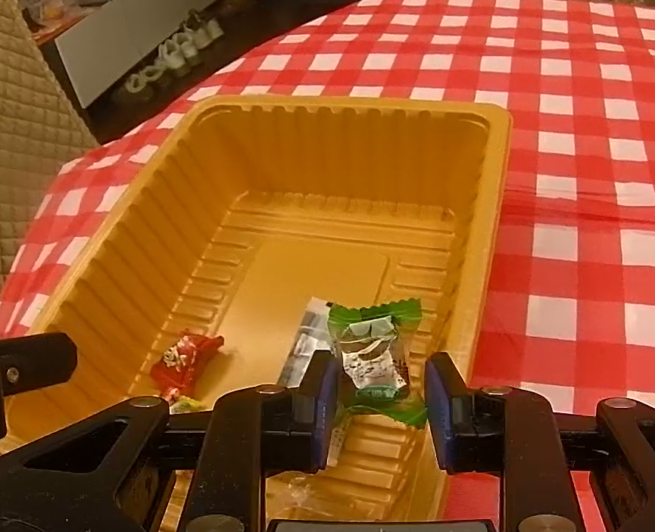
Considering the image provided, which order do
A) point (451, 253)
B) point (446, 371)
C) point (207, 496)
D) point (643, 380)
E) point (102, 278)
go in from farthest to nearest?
point (451, 253), point (102, 278), point (643, 380), point (446, 371), point (207, 496)

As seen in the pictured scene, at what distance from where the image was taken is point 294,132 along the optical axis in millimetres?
361

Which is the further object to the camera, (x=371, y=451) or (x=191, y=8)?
(x=191, y=8)

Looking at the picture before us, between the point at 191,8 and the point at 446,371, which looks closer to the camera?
the point at 446,371

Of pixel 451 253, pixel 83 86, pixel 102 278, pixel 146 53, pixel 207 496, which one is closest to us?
pixel 207 496

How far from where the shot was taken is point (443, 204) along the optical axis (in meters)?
0.352

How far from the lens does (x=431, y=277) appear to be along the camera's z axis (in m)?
0.321

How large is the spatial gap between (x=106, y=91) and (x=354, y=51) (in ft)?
6.311

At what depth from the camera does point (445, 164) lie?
0.337 m

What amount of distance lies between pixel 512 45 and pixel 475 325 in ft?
1.276

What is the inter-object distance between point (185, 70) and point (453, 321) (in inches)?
91.36

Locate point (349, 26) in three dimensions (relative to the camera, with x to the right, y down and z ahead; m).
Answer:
(0.021, -0.261, 0.578)

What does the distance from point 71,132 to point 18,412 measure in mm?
835

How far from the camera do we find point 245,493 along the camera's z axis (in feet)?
0.220

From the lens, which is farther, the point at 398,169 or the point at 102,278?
the point at 398,169

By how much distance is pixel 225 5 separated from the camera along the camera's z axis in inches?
101.78

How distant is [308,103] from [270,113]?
27 mm

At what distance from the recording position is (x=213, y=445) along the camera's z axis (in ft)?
0.260

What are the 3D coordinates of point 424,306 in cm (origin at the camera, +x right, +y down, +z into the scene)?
(5.3, 2.3, 30.6)

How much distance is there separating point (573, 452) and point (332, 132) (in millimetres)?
296

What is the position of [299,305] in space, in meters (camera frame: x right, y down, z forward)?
(-0.016, 0.023, 0.325)

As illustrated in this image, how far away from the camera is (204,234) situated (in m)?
0.368

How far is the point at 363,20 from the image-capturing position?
0.586 metres
